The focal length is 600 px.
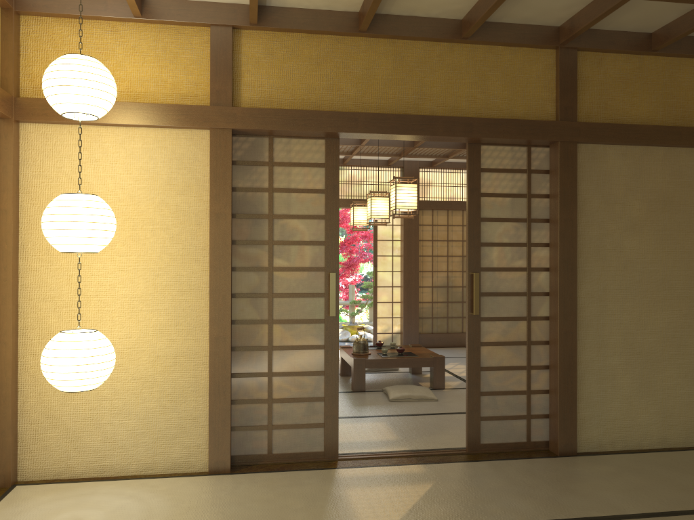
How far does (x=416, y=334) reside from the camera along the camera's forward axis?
31.4ft

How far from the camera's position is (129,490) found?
11.7 feet

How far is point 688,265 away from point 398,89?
2.53 m

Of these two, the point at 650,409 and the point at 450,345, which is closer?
the point at 650,409

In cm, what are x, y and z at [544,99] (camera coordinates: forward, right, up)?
(430, 141, 115)

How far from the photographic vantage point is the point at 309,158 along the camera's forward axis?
13.6 ft

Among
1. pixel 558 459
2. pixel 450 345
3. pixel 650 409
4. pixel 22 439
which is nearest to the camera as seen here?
pixel 22 439

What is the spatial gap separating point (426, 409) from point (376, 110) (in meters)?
2.86

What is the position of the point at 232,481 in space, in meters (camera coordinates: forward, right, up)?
(3.70, -0.71, -1.37)

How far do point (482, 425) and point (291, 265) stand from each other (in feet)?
5.91

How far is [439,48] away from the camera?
4179 mm

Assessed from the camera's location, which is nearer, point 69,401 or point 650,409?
point 69,401

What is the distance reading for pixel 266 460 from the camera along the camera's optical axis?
4.09m

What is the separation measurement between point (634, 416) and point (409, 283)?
5.32 metres

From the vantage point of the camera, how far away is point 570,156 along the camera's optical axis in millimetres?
4276

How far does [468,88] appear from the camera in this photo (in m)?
4.21

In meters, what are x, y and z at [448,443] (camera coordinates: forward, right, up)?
(4.51, 0.77, -1.38)

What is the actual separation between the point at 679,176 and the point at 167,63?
3.74 metres

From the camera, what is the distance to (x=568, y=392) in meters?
4.26

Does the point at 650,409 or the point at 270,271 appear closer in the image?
the point at 270,271

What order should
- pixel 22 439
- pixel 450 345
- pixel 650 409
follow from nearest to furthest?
pixel 22 439 → pixel 650 409 → pixel 450 345

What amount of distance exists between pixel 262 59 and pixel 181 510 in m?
2.81

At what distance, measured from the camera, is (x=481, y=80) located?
4224 millimetres
